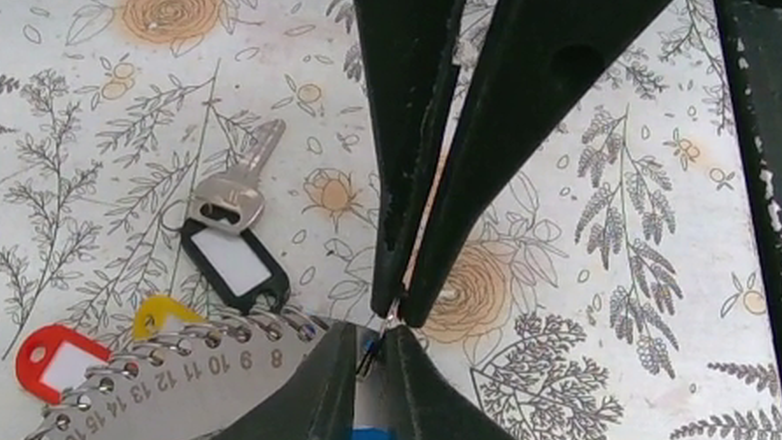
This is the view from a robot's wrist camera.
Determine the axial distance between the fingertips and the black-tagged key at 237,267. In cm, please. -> 6.2
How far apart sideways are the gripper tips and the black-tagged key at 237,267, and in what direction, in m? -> left: 0.045
